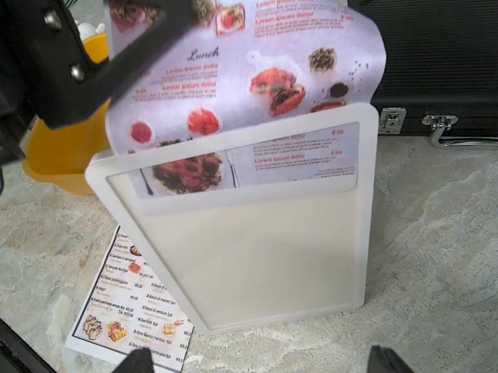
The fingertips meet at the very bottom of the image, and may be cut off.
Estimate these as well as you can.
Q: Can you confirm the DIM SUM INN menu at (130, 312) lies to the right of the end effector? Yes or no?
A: No
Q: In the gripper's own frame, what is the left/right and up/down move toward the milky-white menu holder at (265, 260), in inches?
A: right by 0.4, down by 2.5
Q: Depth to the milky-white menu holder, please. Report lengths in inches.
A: 9.4
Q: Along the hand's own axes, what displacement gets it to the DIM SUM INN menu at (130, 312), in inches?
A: left by 5.4, down by 7.0, forward by 7.4
